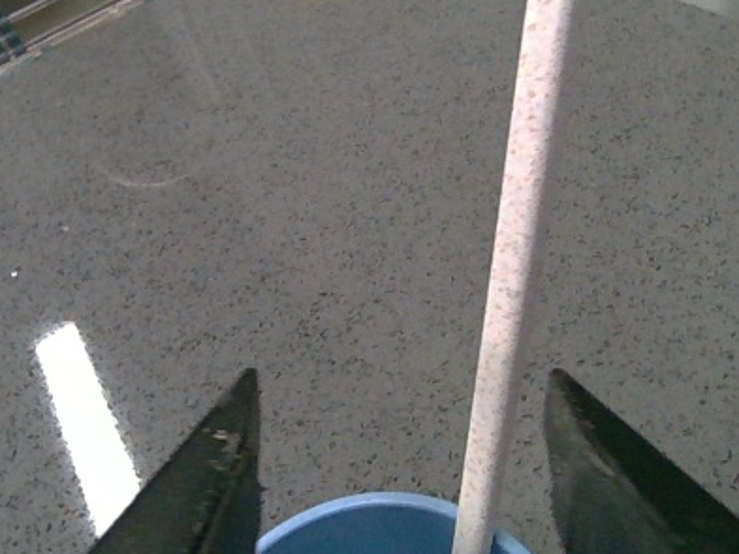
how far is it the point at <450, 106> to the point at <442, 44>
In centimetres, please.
Measured point to point, the point at <450, 106> and the point at <442, 44> are 6.8 centimetres apart.

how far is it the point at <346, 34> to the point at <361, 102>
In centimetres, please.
Measured point to point, the point at <346, 34> and the point at <361, 102> are 8.9 centimetres apart.

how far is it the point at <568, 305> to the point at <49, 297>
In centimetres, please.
Measured point to point, the point at <568, 305> and the point at <49, 297> are 26.5 centimetres apart.

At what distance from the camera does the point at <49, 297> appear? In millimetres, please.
The distance between the lens and the point at <49, 297> is 393 millimetres.

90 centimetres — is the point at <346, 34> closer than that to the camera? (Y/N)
Y.

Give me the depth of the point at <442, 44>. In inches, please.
The z-distance from the camera to the point at <442, 44> is 18.6 inches.

